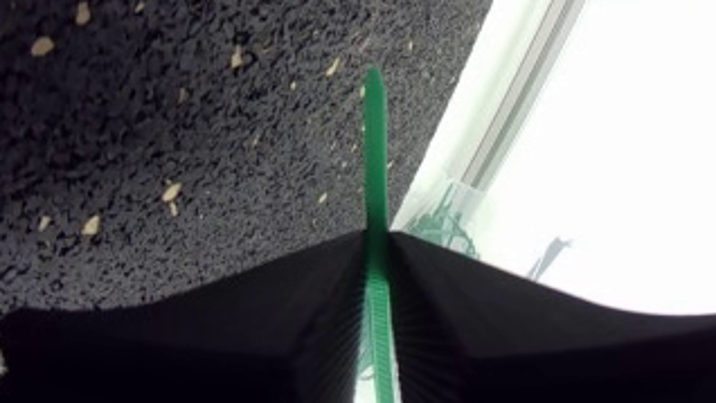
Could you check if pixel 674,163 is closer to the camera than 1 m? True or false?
true
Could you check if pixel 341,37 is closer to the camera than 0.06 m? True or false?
false
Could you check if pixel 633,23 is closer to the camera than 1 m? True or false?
true
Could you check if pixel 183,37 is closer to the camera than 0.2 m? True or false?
true
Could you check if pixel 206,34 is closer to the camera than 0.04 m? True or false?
false
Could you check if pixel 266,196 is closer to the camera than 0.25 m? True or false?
true
